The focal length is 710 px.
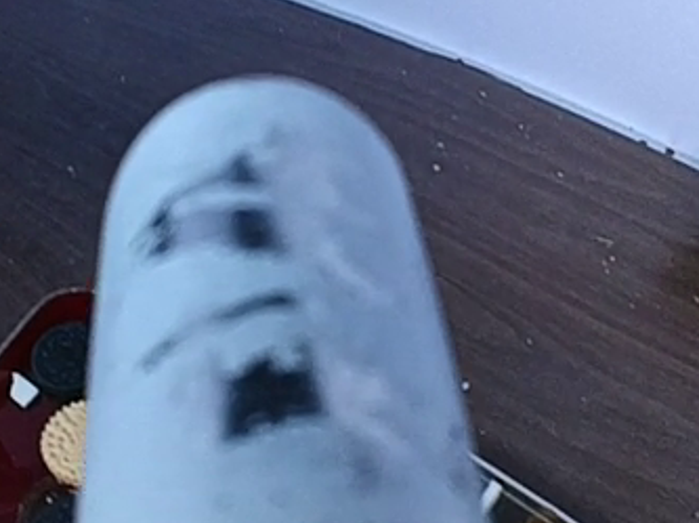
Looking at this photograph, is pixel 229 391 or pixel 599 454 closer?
pixel 229 391

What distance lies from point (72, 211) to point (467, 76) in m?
0.35

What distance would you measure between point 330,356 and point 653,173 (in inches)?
21.35

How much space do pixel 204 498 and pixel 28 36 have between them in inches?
25.06

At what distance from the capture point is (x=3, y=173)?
47.2 cm

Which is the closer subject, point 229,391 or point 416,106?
point 229,391

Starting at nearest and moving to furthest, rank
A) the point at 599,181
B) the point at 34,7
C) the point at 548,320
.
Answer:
the point at 548,320, the point at 599,181, the point at 34,7

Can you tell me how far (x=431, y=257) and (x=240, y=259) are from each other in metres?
0.40

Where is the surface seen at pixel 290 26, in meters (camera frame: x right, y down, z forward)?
(-0.052, -0.214, 0.623)

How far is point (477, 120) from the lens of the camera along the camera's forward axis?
560 millimetres

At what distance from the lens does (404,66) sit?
0.60 meters

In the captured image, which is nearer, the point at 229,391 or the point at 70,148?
the point at 229,391

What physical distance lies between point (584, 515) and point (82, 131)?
1.421 ft

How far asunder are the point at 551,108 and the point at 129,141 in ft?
1.14

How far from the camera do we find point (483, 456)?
378 millimetres

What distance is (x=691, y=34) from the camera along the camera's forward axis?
1.660 ft

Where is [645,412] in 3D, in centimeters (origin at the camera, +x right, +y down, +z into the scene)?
(18.0, 9.3, 40.3)

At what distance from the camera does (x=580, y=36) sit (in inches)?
22.00

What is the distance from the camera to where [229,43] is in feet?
1.96

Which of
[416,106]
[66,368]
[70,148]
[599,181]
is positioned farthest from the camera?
[416,106]

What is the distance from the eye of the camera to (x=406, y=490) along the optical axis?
5.8cm

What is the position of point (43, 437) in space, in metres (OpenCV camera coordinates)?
(-0.156, 0.095, 0.339)

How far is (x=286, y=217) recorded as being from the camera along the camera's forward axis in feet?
0.24
